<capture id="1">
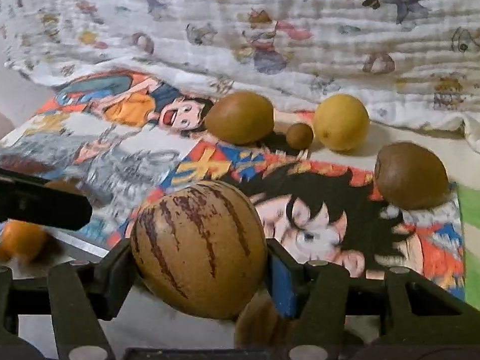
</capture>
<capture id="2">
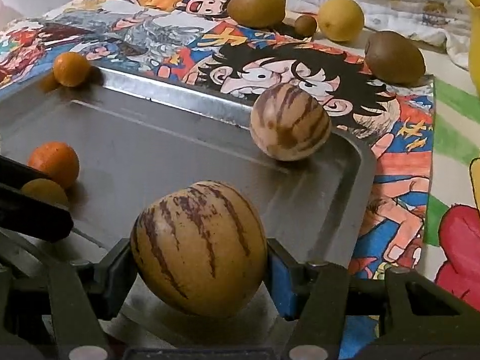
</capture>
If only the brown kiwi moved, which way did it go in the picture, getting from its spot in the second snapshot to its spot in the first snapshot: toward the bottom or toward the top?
toward the bottom
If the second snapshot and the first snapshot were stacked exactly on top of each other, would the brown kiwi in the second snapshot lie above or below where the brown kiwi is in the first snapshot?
above
